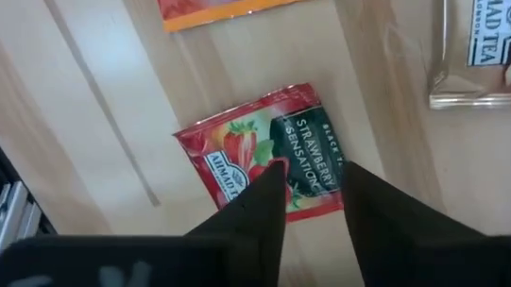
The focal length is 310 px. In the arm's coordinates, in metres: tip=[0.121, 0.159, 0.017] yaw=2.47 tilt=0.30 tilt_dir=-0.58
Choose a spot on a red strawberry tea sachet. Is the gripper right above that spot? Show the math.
Red strawberry tea sachet: pixel (276, 129)
Spot straight below the gripper: (327, 137)
Offset right in the picture: about -0.024 m
Offset up in the picture: about 0.001 m
Picture right, in the arm's axes = (cos(yaw), sin(yaw)) = (cos(2.47), sin(2.47)) = (-0.783, 0.622)
Picture up, in the arm's axes = (-sin(yaw), cos(yaw)) = (-0.622, -0.783)
Move = offset right * picture right + offset up * picture up = -0.024 * (-0.783, 0.622) + 0.001 * (-0.622, -0.783) = (0.018, -0.016) m
Goal = tip + move = (0.121, 0.159) + (0.018, -0.016) = (0.139, 0.143) m
Length of the move = sqrt(0.018^2 + (-0.016)^2) = 0.024 m
Lined up (within 0.02 m)? 0.024 >= 0.02, so no
